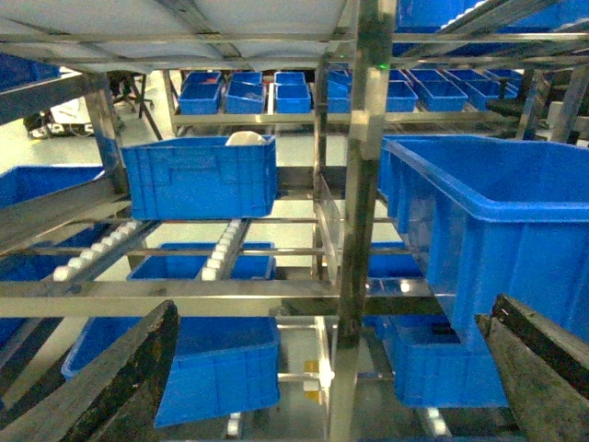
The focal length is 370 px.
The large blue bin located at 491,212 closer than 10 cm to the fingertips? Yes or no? No
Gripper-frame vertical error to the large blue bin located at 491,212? 8.7 cm down
